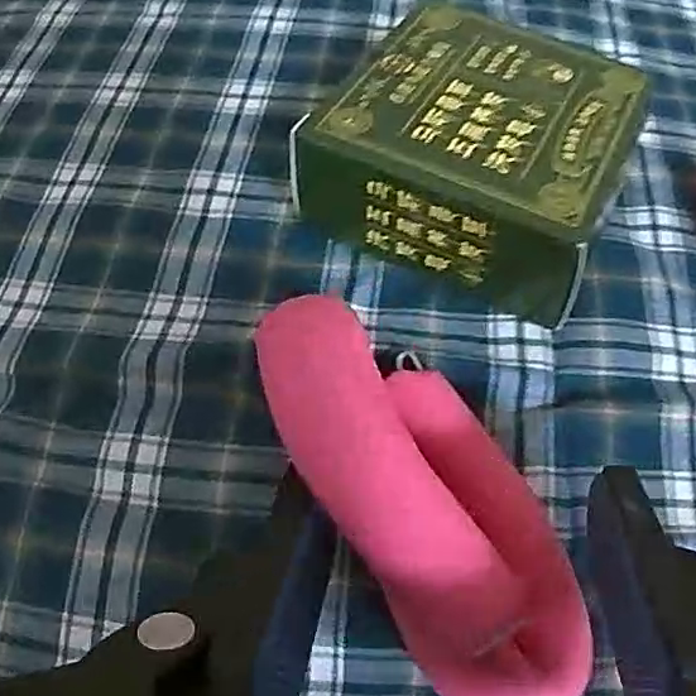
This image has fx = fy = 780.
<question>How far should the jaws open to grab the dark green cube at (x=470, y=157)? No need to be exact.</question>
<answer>approx. 6cm</answer>
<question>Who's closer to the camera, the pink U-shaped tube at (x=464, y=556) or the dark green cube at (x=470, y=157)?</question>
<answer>the pink U-shaped tube</answer>
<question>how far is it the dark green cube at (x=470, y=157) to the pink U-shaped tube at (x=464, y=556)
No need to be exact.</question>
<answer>approx. 9cm</answer>
